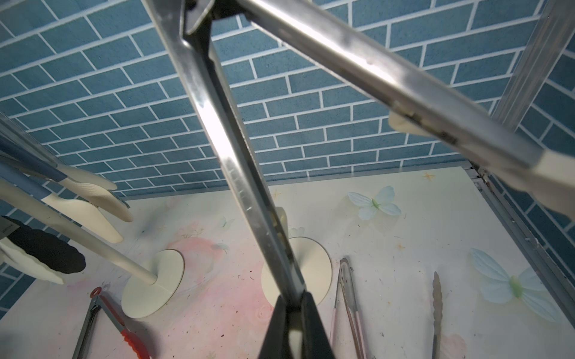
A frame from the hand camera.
am i right that the surface at [266, 340] is further from camera than the surface at [472, 76]
(Y/N)
N
Is the surface at [440, 180] at a shallower depth than the surface at [231, 185]? (Y/N)
N
Which lies at the greater depth: the surface at [155, 249] or the surface at [289, 295]? Answer in a sentence.
From the camera's viewpoint, the farther of the surface at [155, 249] and the surface at [289, 295] is the surface at [155, 249].
What's the z-distance of the surface at [59, 123] from the camera? [millimeters] A rough figure will do. Answer in a sentence.
In this image, the depth of the surface at [59, 123] is roughly 557 millimeters.
Could you work out the distance between the surface at [266, 340] and the surface at [59, 123]? [millimeters] A rough figure will do. Answer in a sentence.
The vector from the surface at [266, 340] to the surface at [59, 123] has a length of 825 millimeters.
